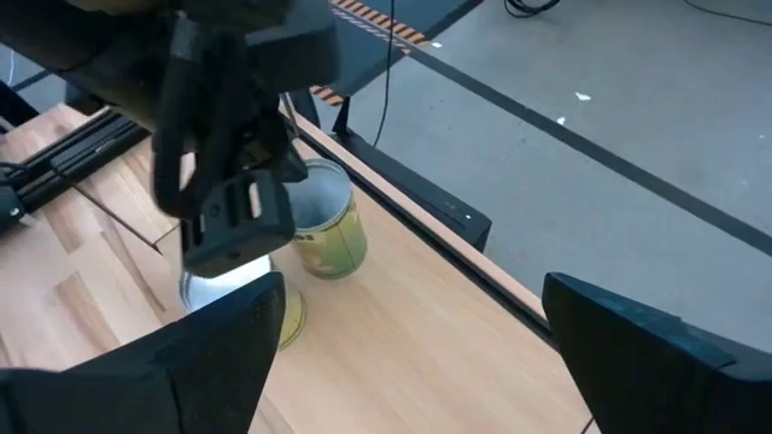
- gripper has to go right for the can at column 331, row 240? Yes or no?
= No.
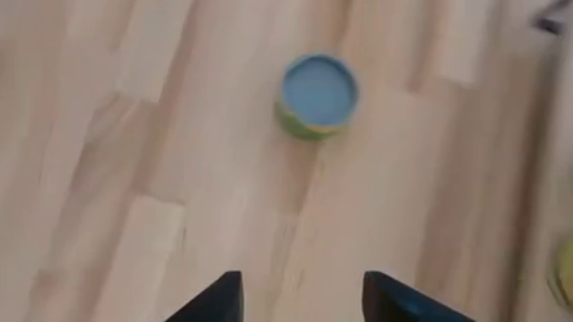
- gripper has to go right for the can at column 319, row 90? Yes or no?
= Yes.
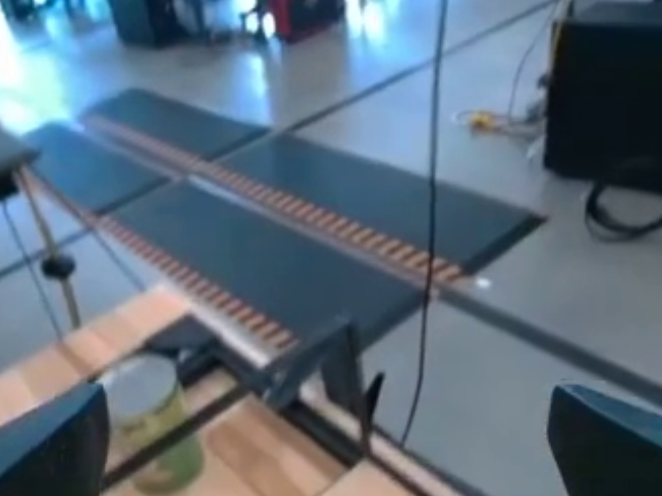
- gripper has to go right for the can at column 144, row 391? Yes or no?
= No.
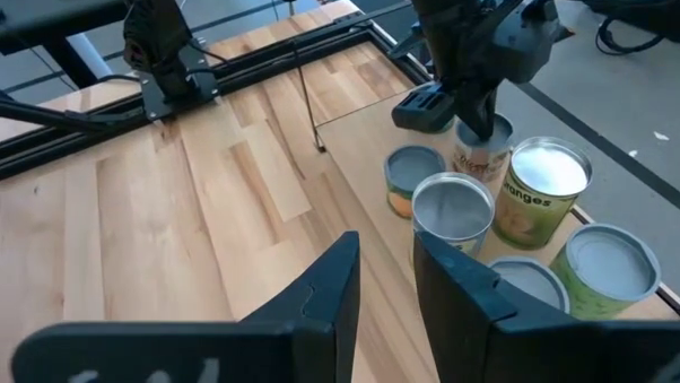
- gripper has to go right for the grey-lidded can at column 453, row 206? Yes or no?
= Yes.
